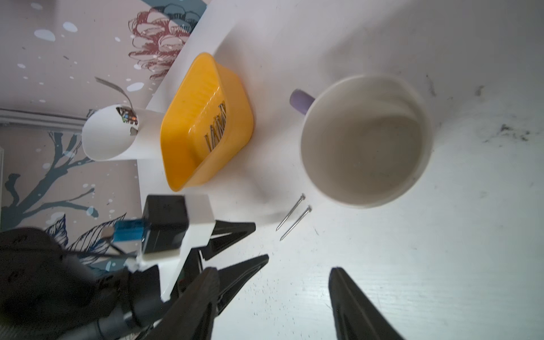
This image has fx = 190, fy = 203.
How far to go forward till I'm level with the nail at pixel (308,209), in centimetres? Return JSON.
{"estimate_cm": 14.7}
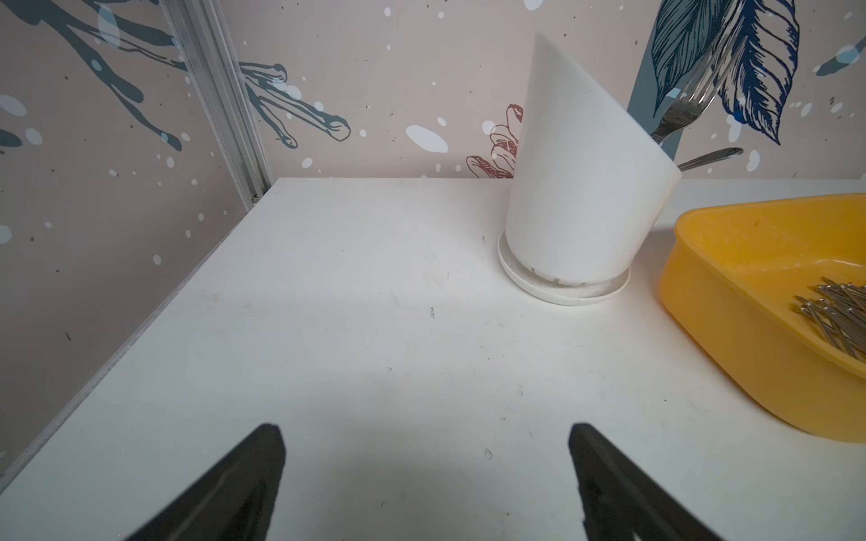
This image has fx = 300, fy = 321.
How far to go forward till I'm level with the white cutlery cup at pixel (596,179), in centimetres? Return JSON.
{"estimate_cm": 12.9}
